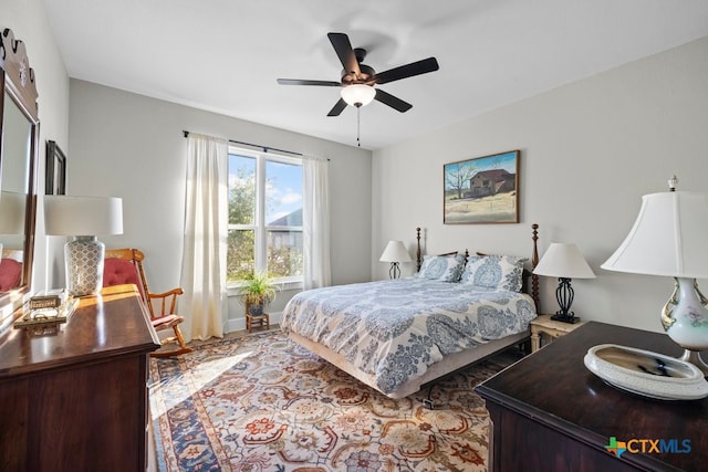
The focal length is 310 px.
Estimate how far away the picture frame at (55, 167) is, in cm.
223.3
